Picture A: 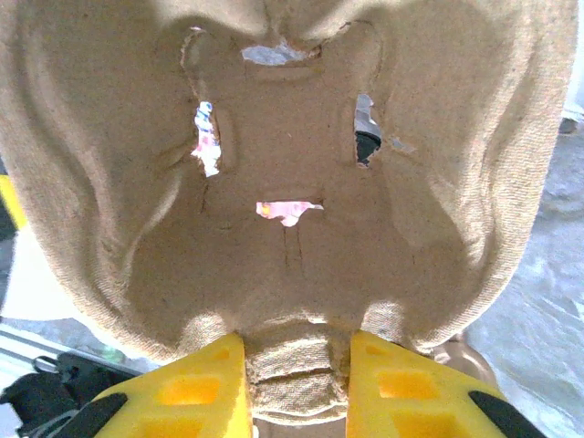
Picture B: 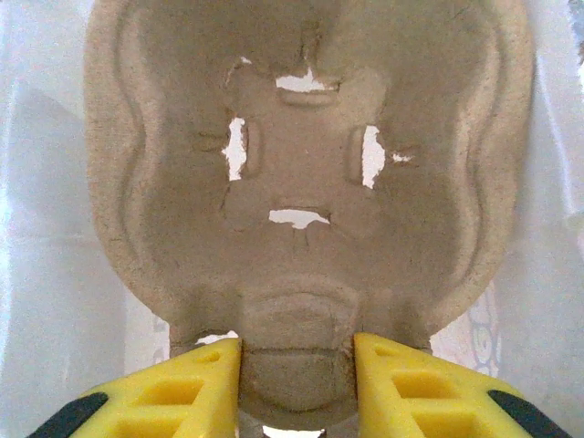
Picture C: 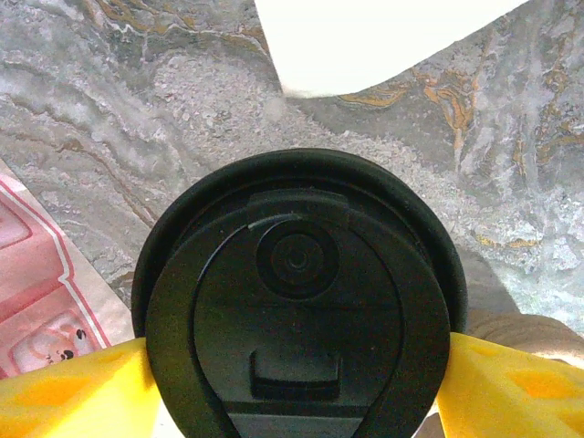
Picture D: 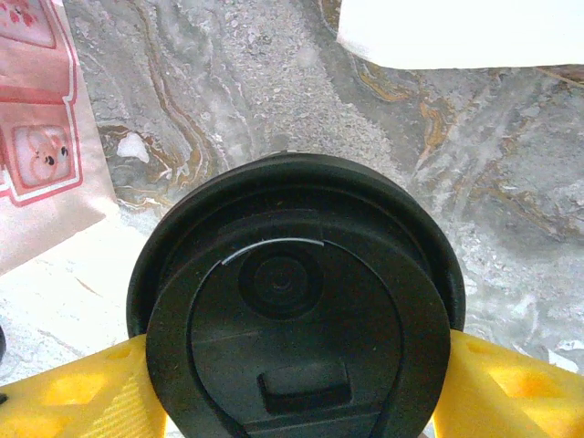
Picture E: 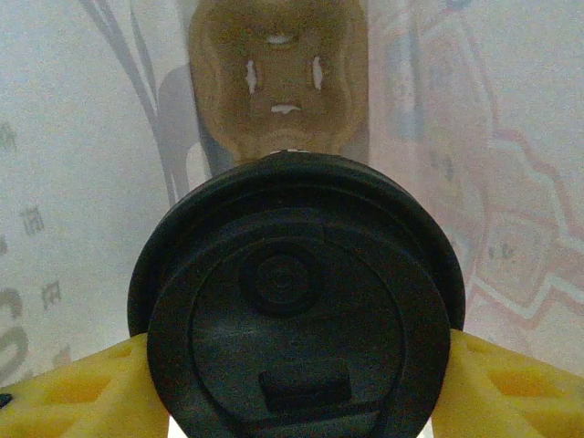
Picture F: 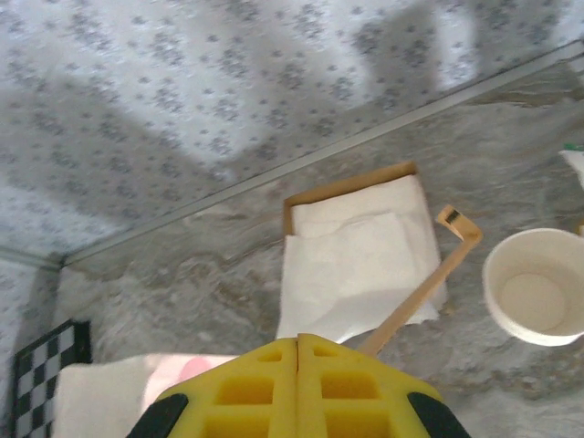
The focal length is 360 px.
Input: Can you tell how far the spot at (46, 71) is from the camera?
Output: The spot at (46, 71) sits about 0.456 meters away.
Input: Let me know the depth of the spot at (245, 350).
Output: Roughly 0.580 meters.
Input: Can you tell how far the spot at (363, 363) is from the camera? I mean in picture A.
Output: Roughly 0.074 meters from the viewpoint.
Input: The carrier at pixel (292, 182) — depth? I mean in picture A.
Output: About 0.107 meters.
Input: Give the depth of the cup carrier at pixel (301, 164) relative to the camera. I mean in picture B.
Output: Depth: 0.108 meters.
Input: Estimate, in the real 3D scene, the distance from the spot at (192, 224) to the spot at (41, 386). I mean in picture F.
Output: Around 0.439 meters.
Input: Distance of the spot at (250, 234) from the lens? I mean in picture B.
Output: Looks like 0.106 meters.
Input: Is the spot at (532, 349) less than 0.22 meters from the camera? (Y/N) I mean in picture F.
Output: N.
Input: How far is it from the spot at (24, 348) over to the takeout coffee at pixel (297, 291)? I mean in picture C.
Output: Somewhere around 0.142 meters.
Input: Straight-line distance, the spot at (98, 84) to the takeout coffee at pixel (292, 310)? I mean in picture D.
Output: Estimated: 0.218 meters.
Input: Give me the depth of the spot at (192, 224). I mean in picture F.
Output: About 0.734 meters.
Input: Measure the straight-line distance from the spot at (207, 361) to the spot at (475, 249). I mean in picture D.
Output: approx 0.228 meters
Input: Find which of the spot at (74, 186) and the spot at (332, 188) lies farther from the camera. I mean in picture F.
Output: The spot at (74, 186) is farther.
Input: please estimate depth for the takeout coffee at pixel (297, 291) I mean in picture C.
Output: 0.080 meters from the camera.
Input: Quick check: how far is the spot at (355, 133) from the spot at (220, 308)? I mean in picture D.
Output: My estimate is 0.179 meters.
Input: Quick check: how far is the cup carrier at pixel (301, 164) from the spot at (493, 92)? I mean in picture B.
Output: Best guess: 0.053 meters.
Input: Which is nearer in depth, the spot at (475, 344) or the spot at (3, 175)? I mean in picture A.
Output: The closer one is the spot at (3, 175).
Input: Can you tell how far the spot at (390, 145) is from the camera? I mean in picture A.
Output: The spot at (390, 145) sits about 0.095 meters away.
